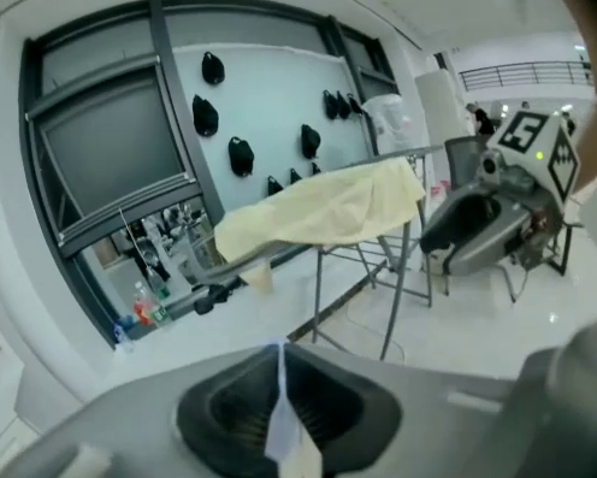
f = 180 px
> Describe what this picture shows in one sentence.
A wide-angle gripper camera view of a bright room with pale yellow cloth draped over a metal rack, a second gripper bearing a black-and-white marker, and black items hanging on a white panel by a window.
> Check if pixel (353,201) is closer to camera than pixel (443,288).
yes
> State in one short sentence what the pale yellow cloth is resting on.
The pale yellow cloth is on a metal rack.
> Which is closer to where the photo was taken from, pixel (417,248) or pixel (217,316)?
pixel (217,316)
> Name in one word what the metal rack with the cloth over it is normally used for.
Drying
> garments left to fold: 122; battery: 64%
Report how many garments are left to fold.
122 garments
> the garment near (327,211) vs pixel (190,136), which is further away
pixel (190,136)
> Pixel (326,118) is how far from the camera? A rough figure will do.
141 cm
